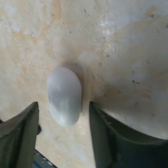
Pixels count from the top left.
Question: Robot, is the white charging case at (x=64, y=95) under 3 centimeters from your finger tips? Reply YES or NO.
Answer: YES

